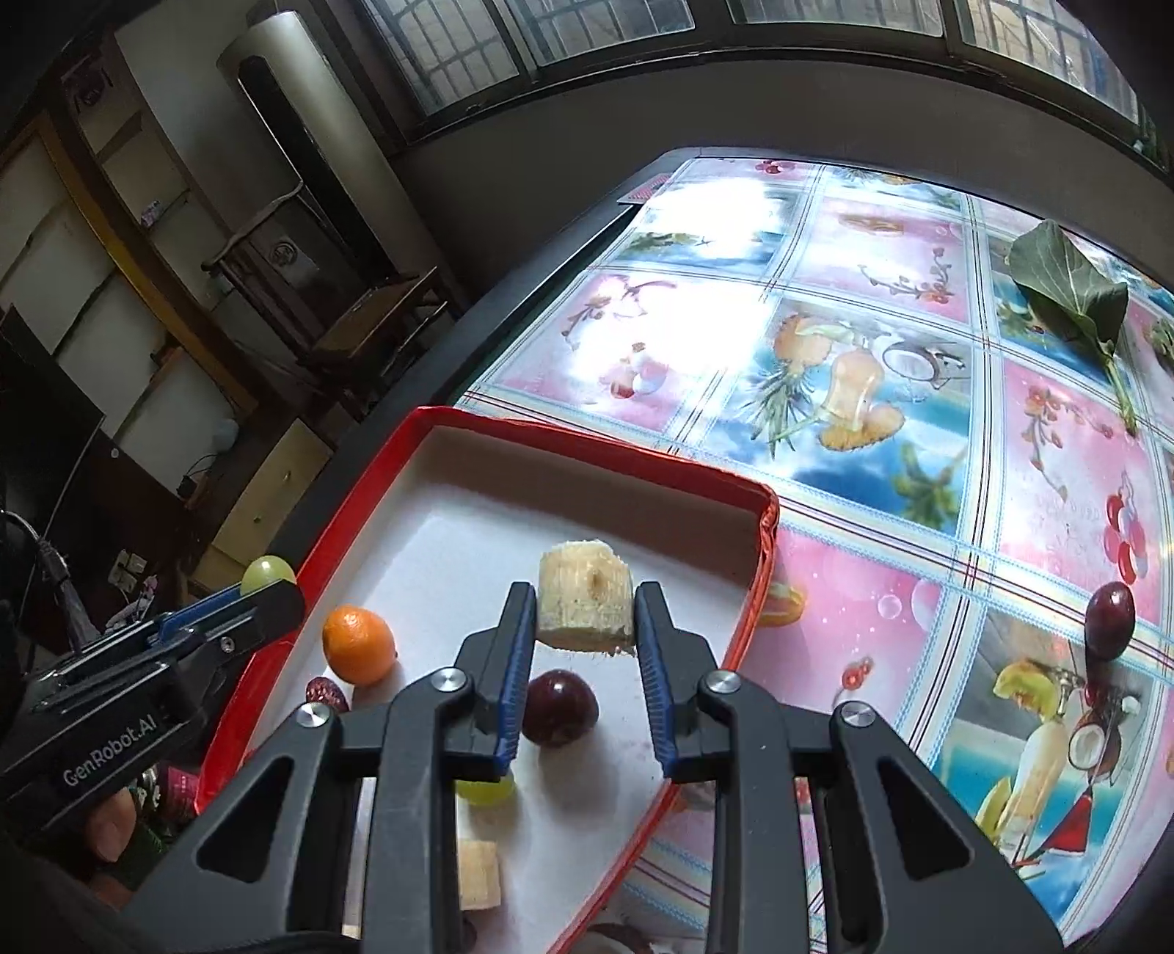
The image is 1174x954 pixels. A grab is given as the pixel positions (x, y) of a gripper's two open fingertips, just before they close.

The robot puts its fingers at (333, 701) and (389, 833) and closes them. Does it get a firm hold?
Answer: No

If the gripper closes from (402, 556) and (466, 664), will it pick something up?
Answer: No

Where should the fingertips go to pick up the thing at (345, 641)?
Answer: [[356, 709], [394, 600]]

